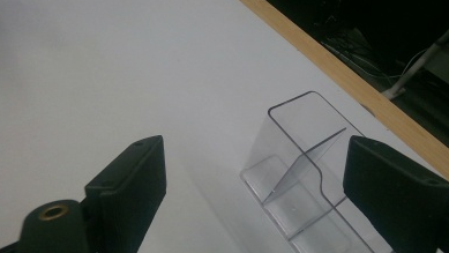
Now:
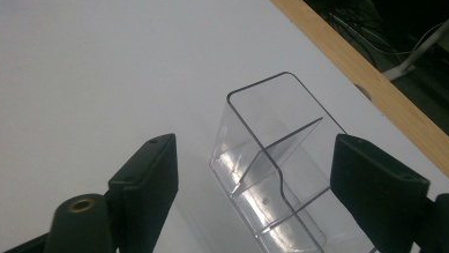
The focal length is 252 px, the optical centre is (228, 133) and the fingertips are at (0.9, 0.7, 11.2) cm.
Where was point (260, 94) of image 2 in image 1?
[293, 109]
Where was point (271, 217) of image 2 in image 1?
[303, 221]
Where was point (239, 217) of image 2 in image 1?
[271, 223]
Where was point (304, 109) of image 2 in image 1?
[329, 121]
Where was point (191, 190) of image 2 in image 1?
[225, 199]
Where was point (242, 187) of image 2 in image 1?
[274, 195]
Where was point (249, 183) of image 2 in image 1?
[280, 192]
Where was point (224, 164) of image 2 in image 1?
[256, 175]
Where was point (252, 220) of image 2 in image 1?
[284, 224]
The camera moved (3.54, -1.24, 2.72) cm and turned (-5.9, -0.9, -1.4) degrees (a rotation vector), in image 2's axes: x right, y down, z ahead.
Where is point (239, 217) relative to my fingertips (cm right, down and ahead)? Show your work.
Same point in image 1: (271, 223)
Lens distortion: small
With the camera's turn undone = (271, 223) rotated by (5.9, 0.9, 1.4) degrees = (272, 196)
Parallax in x = 272 − 239 = 33 px
Pixels from centre = 272 − 228 = 44 px
Depth = (focal length × move right − pixels from centre × move ahead) / parallax = (252 × 3.54 − 44 × 2.72) / 33 = (892.08 − 119.68) / 33 = 772.4 / 33 = 23.4 cm
Right of the camera = (x − centre x) × depth / focal length = (239 − 228) × 23.4 / 252 = 1.0 cm
Down from the camera = (y − centre y) × depth / focal length = (217 − 133) × 23.4 / 252 = 7.8 cm
Offset = (right, down, depth) − fingertips = (1.0, 7.8, 23.4) − (0.9, 0.7, 11.2) = (0.1, 7.1, 12.2) cm
Would closing now pinch that exact spot? no
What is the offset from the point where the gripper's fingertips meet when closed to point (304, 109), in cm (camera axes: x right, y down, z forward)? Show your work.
Same point in image 1: (329, 121)
Lens distortion: small
With the camera's turn undone = (329, 121) rotated by (5.9, 0.9, 1.4) degrees = (335, 97)
Parallax in x = 335 − 304 = 31 px
Pixels from centre = 335 − 228 = 107 px
Depth = (focal length × move right − pixels from centre × move ahead) / parallax = (252 × 3.54 − 107 × 2.72) / 31 = (892.08 − 291.04) / 31 = 601.04 / 31 = 19.4 cm
Right of the camera = (x − centre x) × depth / focal length = (304 − 228) × 19.4 / 252 = 5.9 cm
Down from the camera = (y − centre y) × depth / focal length = (109 − 133) × 19.4 / 252 = -1.8 cm
Offset = (right, down, depth) − fingertips = (5.9, -1.8, 19.4) − (0.9, 0.7, 11.2) = (5.0, -2.5, 8.2) cm
Would closing now pinch that exact spot? no
